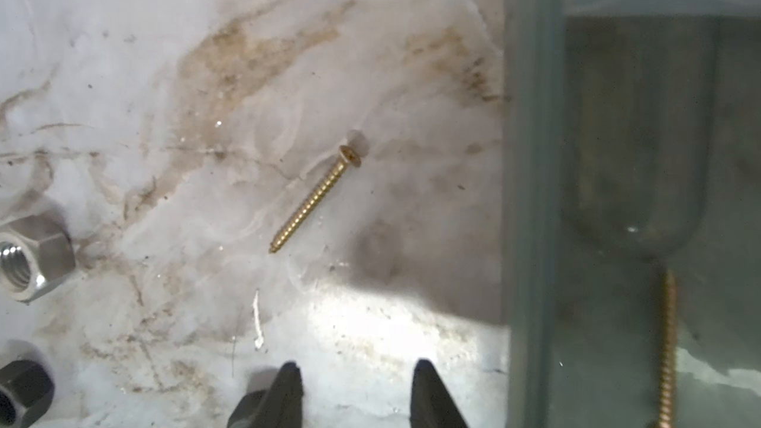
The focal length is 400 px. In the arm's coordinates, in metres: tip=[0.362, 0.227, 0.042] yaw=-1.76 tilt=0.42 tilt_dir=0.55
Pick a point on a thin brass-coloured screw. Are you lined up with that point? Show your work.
Thin brass-coloured screw: pixel (317, 197)
Going straight down, the gripper lands at: (377, 328)
Gap right in the picture: about -0.017 m
Gap up in the picture: about 0.036 m
Picture right, in the arm's axes = (cos(yaw), sin(yaw)) = (cos(-1.76), sin(-1.76)) = (-0.188, -0.982)
Picture up, in the arm's axes = (-sin(yaw), cos(yaw)) = (0.982, -0.188)
Move = gap right * picture right + gap up * picture up = -0.017 * (-0.188, -0.982) + 0.036 * (0.982, -0.188) = (0.039, 0.010) m
Target = tip + move = (0.362, 0.227) + (0.039, 0.010) = (0.401, 0.237) m
Length of the move = sqrt(0.039^2 + 0.010^2) = 0.040 m
Lined up (within 0.02 m)? 0.040 >= 0.02, so no
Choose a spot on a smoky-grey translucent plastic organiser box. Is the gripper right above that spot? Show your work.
Smoky-grey translucent plastic organiser box: pixel (530, 112)
Going straight down, the gripper lands at: (377, 328)
Gap right in the picture: about 0.037 m
Gap up in the picture: about 0.060 m
Picture right, in the arm's axes = (cos(yaw), sin(yaw)) = (cos(-1.76), sin(-1.76)) = (-0.188, -0.982)
Picture up, in the arm's axes = (-sin(yaw), cos(yaw)) = (0.982, -0.188)
Move = gap right * picture right + gap up * picture up = 0.037 * (-0.188, -0.982) + 0.060 * (0.982, -0.188) = (0.052, -0.048) m
Target = tip + move = (0.362, 0.227) + (0.052, -0.048) = (0.414, 0.179) m
Length of the move = sqrt(0.052^2 + (-0.048)^2) = 0.071 m
Lined up (within 0.02 m)? 0.071 >= 0.02, so no
